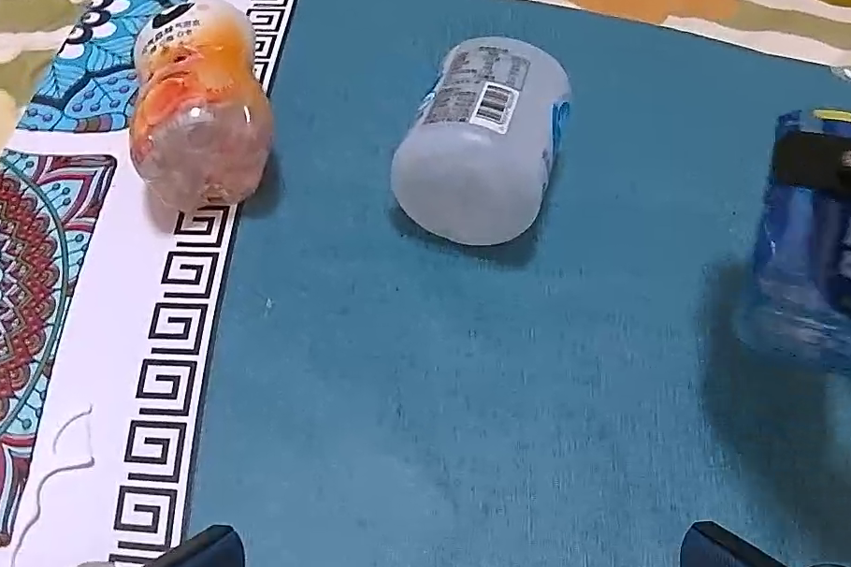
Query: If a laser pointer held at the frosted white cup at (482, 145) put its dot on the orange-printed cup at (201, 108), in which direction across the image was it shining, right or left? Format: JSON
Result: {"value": "left"}
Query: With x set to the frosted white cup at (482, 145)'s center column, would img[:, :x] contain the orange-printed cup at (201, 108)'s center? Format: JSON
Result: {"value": "yes"}
